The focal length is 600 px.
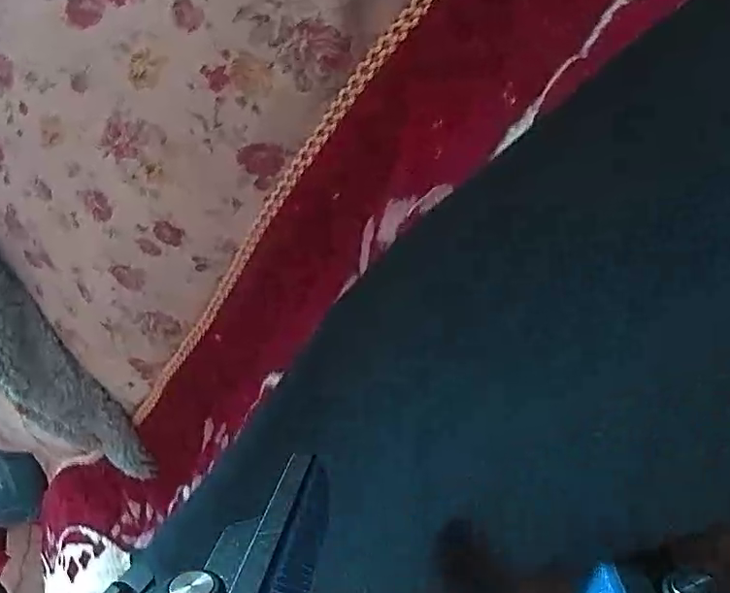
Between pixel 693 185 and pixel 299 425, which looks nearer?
pixel 693 185

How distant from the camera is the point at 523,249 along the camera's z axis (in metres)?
0.126

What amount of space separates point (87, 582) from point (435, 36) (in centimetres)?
71.2

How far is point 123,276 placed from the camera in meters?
0.408

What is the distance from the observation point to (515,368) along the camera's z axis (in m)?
0.122

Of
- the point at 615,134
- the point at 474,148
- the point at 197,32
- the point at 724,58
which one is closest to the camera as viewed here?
the point at 724,58

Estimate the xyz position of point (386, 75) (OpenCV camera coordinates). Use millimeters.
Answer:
(8, -95, 247)

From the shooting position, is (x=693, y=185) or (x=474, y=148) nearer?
(x=693, y=185)

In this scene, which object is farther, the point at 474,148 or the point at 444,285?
the point at 474,148

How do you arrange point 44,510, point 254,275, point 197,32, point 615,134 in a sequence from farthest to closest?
point 44,510
point 254,275
point 197,32
point 615,134

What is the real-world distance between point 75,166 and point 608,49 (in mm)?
331

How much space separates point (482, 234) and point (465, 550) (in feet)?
0.240

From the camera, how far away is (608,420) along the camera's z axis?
100 millimetres

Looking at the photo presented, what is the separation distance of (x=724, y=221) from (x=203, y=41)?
252mm

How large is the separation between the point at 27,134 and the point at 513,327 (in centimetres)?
36.4

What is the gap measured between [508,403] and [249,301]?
26.8cm

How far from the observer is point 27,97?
0.328m

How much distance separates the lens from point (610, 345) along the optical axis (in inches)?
4.04

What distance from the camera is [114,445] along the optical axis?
55.1 cm

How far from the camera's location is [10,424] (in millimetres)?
752

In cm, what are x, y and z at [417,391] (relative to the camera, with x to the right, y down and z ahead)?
(1.3, 2.4, 14.8)

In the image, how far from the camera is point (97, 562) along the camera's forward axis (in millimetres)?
633

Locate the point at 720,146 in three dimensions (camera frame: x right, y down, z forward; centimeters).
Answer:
(6.1, -2.7, 9.0)
